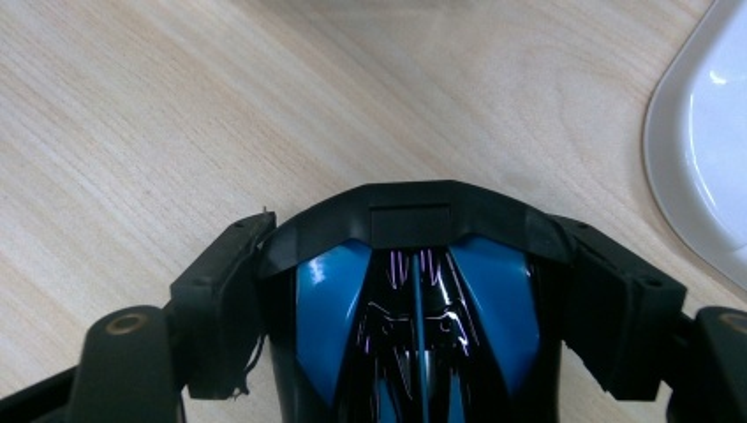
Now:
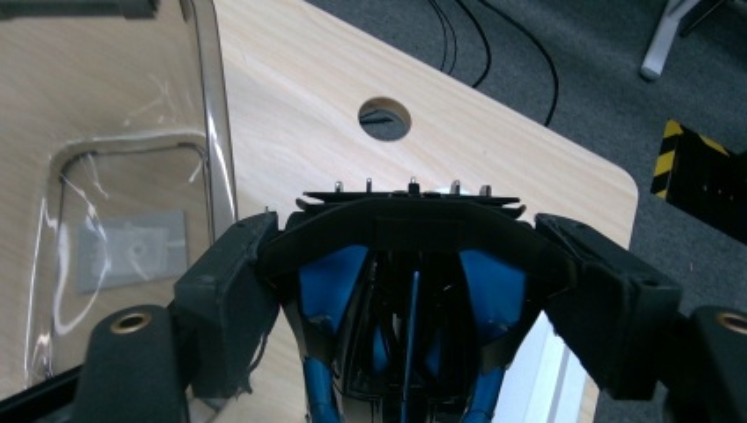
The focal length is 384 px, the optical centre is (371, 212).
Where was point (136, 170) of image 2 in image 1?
out of view
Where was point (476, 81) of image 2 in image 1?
out of view
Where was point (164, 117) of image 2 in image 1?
out of view
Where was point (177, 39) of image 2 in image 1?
out of view
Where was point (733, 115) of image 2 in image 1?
out of view
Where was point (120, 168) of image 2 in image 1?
out of view
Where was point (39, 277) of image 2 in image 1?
out of view
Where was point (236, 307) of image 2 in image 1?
on the gripper
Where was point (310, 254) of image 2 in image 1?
on the gripper
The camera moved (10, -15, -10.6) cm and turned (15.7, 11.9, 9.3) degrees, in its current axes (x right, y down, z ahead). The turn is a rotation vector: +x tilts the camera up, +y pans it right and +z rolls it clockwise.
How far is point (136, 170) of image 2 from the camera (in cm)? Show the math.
In image 1: out of view, so can't triangulate
Depth by eye ≈ 29.4 cm
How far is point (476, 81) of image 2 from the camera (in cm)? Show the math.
In image 1: out of view, so can't triangulate
Depth by eye ≈ 126.2 cm
